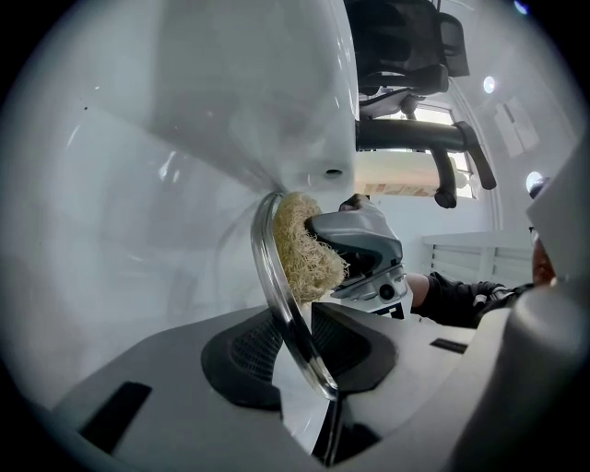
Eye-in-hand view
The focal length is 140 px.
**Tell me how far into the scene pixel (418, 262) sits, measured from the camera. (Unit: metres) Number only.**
2.790

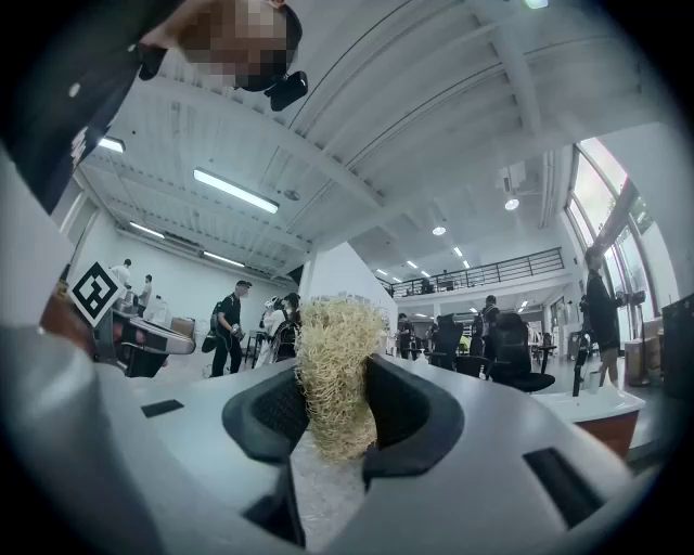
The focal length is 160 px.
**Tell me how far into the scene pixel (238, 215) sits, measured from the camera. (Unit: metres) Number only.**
2.661

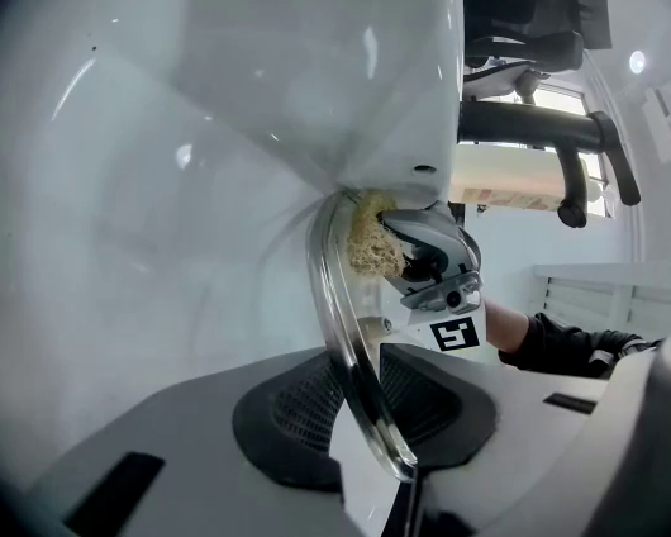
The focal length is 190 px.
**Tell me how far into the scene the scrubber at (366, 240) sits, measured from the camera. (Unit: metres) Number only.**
0.150

